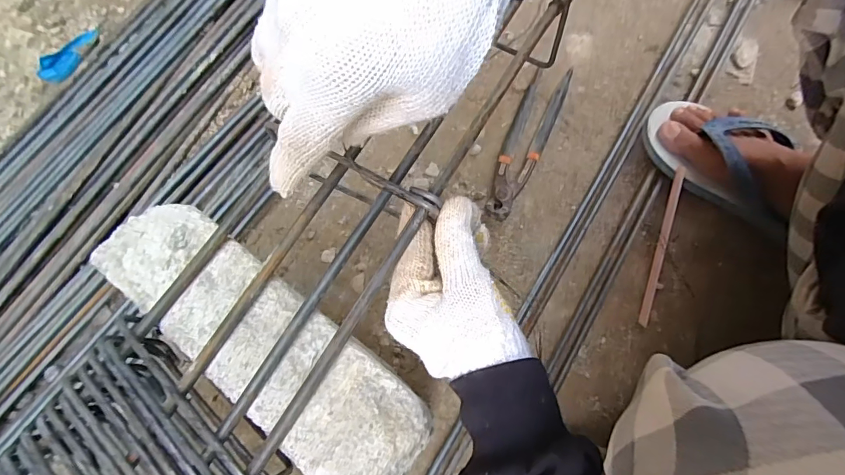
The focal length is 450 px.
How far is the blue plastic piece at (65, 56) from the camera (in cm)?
61.1
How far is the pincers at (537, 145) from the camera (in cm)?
53.9
